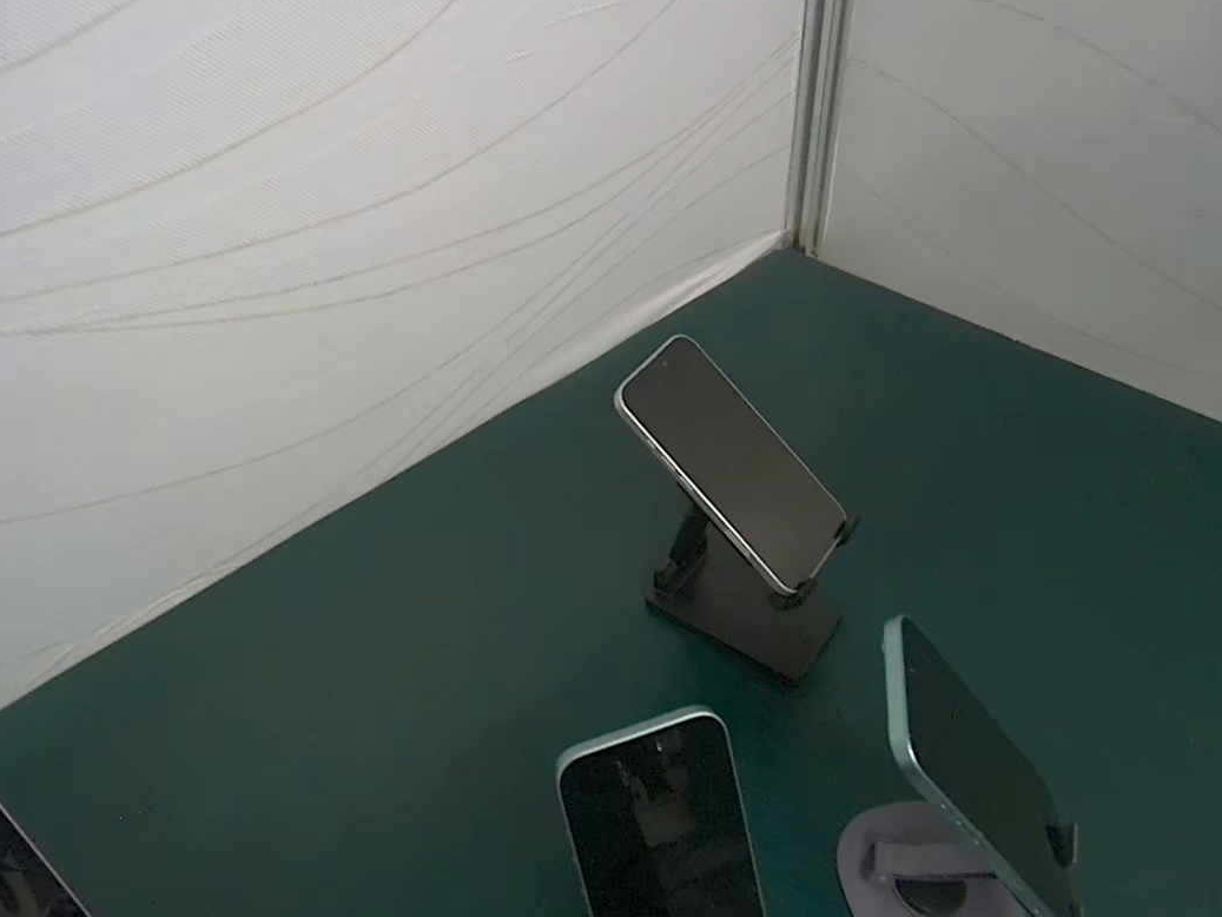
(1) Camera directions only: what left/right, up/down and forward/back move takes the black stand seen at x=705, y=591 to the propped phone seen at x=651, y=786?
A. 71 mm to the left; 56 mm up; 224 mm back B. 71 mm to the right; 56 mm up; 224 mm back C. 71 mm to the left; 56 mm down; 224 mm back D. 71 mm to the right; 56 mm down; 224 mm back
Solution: C
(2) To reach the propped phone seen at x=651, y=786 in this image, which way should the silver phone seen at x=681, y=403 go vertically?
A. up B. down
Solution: B
